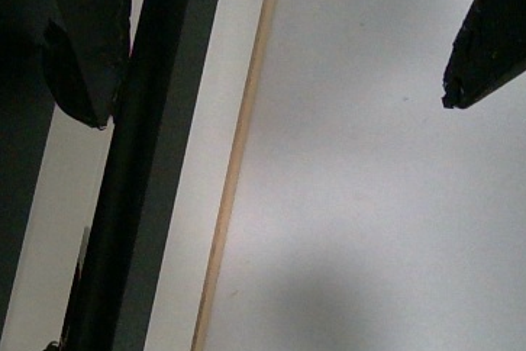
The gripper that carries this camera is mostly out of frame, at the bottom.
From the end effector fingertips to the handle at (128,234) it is 36 mm.
